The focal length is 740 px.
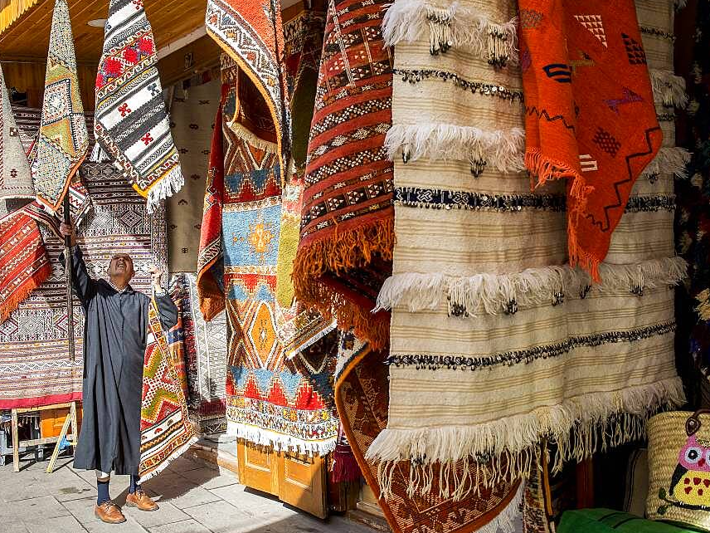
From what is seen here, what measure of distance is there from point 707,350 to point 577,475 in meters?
0.50

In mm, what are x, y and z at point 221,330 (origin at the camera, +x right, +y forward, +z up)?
(-1221, 6732, -589)

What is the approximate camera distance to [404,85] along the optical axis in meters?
1.41

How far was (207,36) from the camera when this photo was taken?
5.08m

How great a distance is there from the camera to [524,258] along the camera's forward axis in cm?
160

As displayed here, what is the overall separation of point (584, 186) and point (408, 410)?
1.90ft

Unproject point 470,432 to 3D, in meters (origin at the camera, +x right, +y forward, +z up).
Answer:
(0.23, 1.44, -0.32)

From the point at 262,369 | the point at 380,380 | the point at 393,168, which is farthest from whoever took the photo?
the point at 262,369

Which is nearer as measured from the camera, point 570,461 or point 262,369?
point 570,461

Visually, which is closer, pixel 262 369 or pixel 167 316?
pixel 262 369

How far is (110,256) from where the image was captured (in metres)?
5.78

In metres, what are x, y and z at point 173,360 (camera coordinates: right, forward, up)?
(-1.33, 5.39, -0.69)

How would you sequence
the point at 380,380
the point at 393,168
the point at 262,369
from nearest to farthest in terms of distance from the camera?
the point at 393,168 < the point at 380,380 < the point at 262,369

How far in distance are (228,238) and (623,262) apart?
2.90m

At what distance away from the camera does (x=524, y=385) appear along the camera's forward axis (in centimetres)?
157

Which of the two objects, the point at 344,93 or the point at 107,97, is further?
the point at 107,97

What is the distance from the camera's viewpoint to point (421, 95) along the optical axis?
1.41m

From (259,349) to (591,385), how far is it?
2812 mm

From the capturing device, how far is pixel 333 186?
4.75 ft

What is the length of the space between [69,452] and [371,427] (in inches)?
228

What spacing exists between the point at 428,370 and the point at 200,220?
430 centimetres

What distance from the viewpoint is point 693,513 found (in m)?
1.79

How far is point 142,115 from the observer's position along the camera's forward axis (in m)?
2.90
